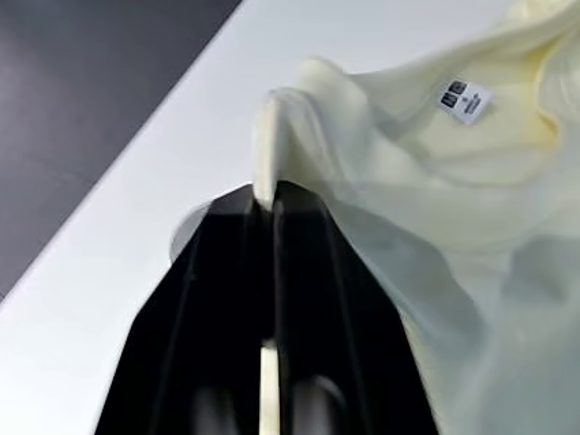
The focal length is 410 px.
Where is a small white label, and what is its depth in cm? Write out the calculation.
Location: (464, 98)
Edges: (445, 87), (482, 111)
Apparent size = √((482 - 445)² + (111 - 87)²) = 44 px
True size ≈ 2.1 cm
Depth = focal length · true size / apparent size = 410 · 2.1 / 44 = 19.6 cm
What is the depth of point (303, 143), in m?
0.102
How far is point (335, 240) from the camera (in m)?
0.072
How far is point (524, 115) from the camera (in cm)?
20.3
